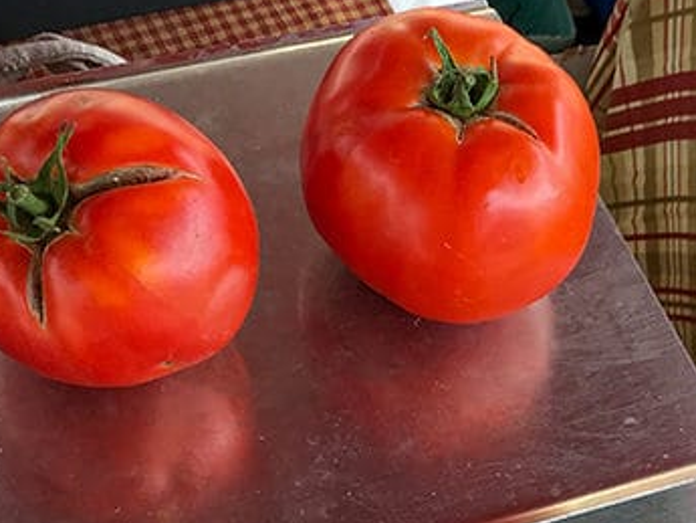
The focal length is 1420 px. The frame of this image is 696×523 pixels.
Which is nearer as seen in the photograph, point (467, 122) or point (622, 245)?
point (467, 122)

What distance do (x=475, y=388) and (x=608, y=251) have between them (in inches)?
5.1

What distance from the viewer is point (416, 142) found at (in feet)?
2.03

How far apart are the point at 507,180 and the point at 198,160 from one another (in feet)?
0.44

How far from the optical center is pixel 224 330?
632mm

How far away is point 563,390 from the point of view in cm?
68

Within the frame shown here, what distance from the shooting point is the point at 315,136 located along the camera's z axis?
25.9 inches

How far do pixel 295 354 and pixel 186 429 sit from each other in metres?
0.07

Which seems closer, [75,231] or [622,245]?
[75,231]

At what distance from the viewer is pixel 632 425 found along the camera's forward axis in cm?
67

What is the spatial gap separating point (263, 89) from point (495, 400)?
246 mm

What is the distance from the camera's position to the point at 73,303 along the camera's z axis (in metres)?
0.58

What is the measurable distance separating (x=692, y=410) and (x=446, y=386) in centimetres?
12

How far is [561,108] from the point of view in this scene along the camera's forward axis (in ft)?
2.07

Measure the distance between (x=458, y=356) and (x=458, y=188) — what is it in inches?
4.5

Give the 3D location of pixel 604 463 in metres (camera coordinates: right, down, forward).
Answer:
(0.12, 0.09, 0.65)

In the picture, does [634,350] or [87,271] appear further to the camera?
[634,350]

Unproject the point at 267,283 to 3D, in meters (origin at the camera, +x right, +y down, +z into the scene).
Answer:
(-0.04, 0.01, 0.72)

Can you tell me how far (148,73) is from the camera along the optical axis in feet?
2.70

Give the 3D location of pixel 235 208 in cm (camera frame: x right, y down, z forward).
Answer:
(-5, -2, 62)

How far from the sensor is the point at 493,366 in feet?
2.26
